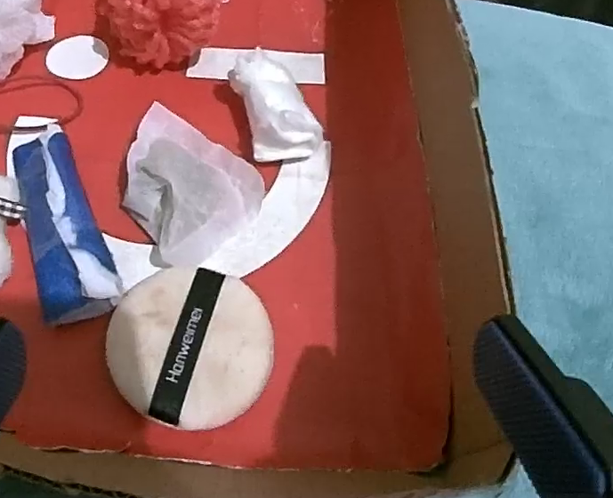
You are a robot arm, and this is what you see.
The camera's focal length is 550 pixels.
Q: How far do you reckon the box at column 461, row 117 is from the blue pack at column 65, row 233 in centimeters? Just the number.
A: 13.5
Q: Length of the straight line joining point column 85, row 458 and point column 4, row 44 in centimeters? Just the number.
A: 17.8
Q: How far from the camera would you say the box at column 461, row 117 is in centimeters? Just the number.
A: 15.6
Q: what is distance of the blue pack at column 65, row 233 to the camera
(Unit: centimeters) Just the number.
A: 17.4
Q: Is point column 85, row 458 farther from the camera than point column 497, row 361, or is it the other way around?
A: point column 85, row 458
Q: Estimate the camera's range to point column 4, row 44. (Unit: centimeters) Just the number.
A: 20.2
